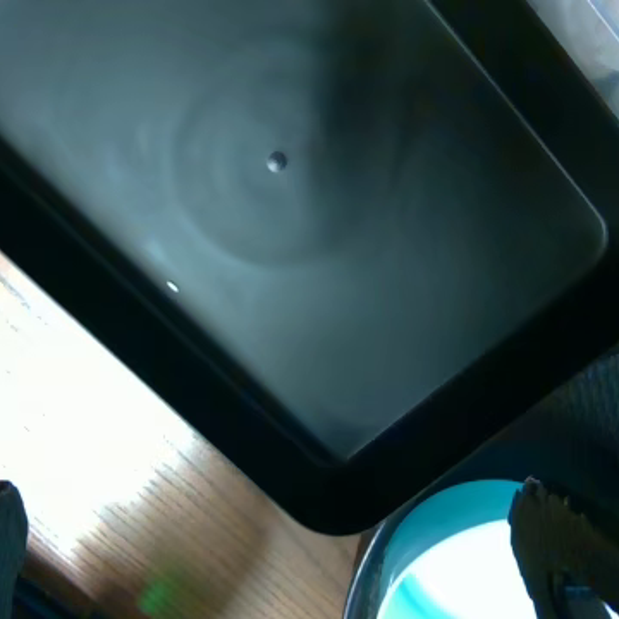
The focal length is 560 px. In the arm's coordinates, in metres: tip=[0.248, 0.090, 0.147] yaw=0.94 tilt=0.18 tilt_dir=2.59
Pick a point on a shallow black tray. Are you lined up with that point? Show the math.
Shallow black tray: at (339, 482)
Where the gripper would land: (273, 291)
Gap right in the image ≈ 0.032 m
Gap up in the image ≈ -0.090 m
Image right, in the arm's axes = (cos(yaw), sin(yaw)) = (cos(0.94), sin(0.94)) = (0.590, 0.808)
Image up, in the arm's axes = (-sin(yaw), cos(yaw)) = (-0.808, 0.590)
Move = gap right * image right + gap up * image up = 0.032 * (0.590, 0.808) + (-0.090) * (-0.808, 0.590) = (0.092, -0.027) m
New position = tip + move = (0.248, 0.090) + (0.092, -0.027) = (0.340, 0.063) m
Distance to move = sqrt(0.092^2 + (-0.027)^2) = 0.096 m
Lined up (within 0.02 m)? 0.096 >= 0.02, so no
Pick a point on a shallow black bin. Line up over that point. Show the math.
Shallow black bin: at (324, 191)
Where the gripper would land: (273, 291)
Gap right in the image ≈ 0.020 m
Gap up in the image ≈ 0.043 m
Image right, in the arm's axes = (cos(yaw), sin(yaw)) = (cos(0.94), sin(0.94)) = (0.590, 0.808)
Image up, in the arm's axes = (-sin(yaw), cos(yaw)) = (-0.808, 0.590)
Move = gap right * image right + gap up * image up = 0.020 * (0.590, 0.808) + 0.043 * (-0.808, 0.590) = (-0.023, 0.042) m
New position = tip + move = (0.248, 0.090) + (-0.023, 0.042) = (0.225, 0.132) m
Distance to move = sqrt((-0.023)^2 + 0.042^2) = 0.048 m
Lined up before the move (within 0.02 m)? 0.048 >= 0.02, so no
